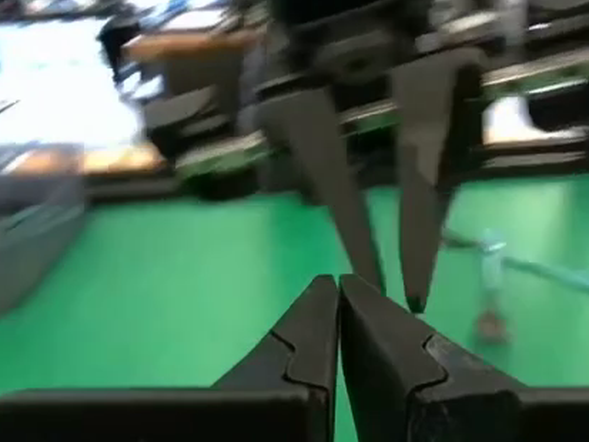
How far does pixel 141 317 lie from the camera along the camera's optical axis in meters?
0.36

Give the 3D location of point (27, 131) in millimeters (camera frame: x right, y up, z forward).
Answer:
(-1881, 629, 3223)

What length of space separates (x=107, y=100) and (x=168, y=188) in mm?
3518

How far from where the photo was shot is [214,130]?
0.20m

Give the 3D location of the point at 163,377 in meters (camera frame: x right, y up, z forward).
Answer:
(-0.086, -0.103, 0.304)

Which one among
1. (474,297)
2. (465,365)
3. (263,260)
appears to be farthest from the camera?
(263,260)

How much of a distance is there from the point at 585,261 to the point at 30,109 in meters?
4.16

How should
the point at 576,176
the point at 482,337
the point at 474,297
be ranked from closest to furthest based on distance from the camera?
the point at 482,337 → the point at 474,297 → the point at 576,176

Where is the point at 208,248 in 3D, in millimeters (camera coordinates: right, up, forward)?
(-80, -26, 433)

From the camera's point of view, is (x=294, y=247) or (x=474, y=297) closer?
(x=474, y=297)

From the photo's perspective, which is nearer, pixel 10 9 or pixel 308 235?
pixel 308 235

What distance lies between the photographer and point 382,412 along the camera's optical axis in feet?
0.24

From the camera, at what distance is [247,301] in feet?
1.20

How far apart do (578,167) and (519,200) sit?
0.375 ft

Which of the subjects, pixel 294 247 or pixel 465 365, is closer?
pixel 465 365

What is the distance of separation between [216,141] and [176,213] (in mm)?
318

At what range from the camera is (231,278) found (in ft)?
1.28

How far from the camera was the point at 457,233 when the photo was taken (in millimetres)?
434

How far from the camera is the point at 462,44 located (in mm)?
164

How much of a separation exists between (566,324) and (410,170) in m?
0.25

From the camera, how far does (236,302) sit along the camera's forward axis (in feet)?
1.20

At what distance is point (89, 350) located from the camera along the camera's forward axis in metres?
0.33

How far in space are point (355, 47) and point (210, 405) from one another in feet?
0.52
